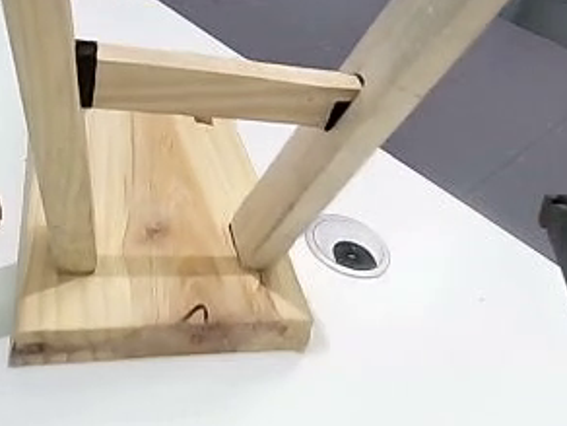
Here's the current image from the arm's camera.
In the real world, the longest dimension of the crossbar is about 0.107 meters.
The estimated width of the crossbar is 0.025 meters.
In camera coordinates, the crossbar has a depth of 0.227 meters.
